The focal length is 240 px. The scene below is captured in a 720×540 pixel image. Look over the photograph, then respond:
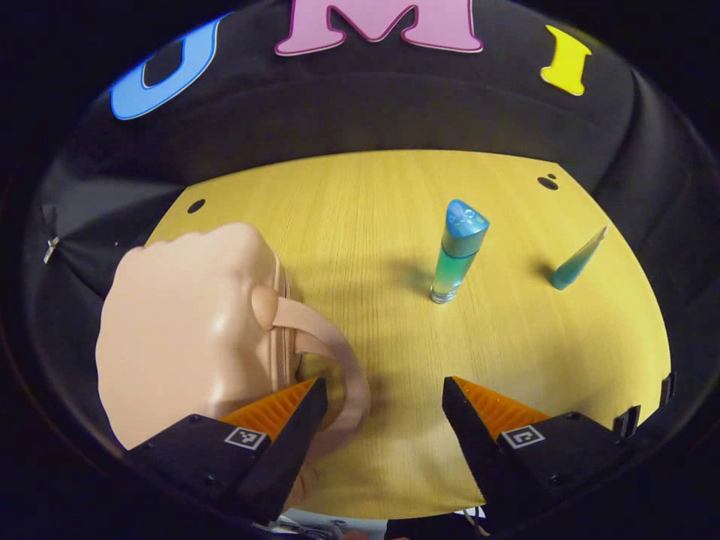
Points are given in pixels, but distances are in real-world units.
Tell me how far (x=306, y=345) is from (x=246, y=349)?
0.06 m

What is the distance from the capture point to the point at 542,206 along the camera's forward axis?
38.0 centimetres

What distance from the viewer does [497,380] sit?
21.9 cm

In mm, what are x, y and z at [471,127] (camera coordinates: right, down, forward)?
(237, -366, 405)

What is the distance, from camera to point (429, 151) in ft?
1.60

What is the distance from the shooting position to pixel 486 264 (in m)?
0.31

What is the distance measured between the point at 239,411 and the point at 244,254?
0.505 feet

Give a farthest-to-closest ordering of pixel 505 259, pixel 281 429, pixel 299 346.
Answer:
pixel 505 259 → pixel 299 346 → pixel 281 429

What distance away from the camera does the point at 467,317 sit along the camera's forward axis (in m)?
0.27

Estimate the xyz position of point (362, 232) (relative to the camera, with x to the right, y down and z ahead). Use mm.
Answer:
(3, -64, 361)

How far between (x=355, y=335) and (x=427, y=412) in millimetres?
133

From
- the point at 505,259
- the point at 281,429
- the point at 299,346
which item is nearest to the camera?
the point at 281,429

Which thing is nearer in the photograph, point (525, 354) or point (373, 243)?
point (525, 354)

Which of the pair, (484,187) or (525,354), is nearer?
(525,354)

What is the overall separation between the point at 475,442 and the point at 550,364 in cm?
24.4

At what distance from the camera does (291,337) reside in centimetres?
21.3

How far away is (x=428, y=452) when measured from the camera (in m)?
0.18

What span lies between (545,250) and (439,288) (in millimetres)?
239

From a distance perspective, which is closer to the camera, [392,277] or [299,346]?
[299,346]

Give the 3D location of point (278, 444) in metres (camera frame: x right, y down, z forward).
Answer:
(-0.037, 0.081, 0.070)

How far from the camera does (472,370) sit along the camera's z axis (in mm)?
231

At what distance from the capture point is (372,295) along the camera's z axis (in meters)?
0.30

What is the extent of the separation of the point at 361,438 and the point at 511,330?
234mm
